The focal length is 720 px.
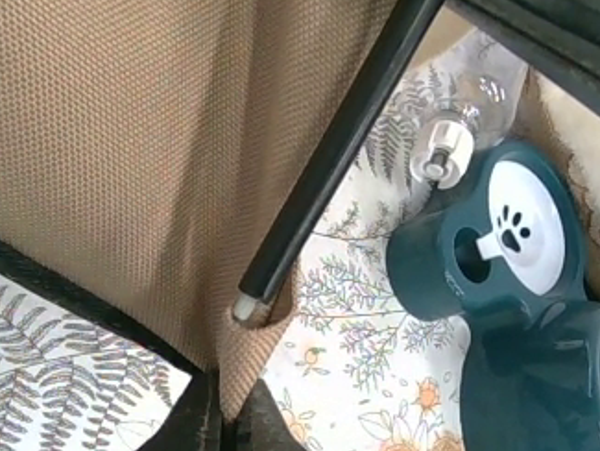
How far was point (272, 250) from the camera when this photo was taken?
4.83 inches

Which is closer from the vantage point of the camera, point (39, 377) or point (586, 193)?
point (39, 377)

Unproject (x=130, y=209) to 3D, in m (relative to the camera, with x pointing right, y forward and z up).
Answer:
(-0.032, 0.133, 0.003)

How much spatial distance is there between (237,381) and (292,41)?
0.059m

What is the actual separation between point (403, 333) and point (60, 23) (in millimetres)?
333

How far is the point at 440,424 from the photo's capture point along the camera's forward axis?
42.1cm

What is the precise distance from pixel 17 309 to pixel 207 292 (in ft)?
0.559

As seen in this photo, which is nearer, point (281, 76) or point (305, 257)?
point (281, 76)

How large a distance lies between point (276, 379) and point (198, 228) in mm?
226

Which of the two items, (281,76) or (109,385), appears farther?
(109,385)

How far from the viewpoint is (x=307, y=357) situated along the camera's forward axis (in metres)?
0.369

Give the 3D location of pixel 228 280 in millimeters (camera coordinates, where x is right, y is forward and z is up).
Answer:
(-14, 135, -10)

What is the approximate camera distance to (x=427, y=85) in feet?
1.654

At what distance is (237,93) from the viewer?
13.5cm

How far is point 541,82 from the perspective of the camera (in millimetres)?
494

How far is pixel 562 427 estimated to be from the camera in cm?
40.9

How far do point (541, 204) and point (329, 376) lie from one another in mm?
220

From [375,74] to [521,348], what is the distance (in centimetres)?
35.7

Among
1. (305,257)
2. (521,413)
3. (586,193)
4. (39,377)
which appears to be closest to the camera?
(39,377)

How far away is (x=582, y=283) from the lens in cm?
52.1

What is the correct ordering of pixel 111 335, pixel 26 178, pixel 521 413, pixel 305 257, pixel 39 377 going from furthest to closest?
pixel 521 413
pixel 305 257
pixel 111 335
pixel 39 377
pixel 26 178

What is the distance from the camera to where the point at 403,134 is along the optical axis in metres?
0.472

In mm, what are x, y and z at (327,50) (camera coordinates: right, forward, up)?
(4, 122, 28)
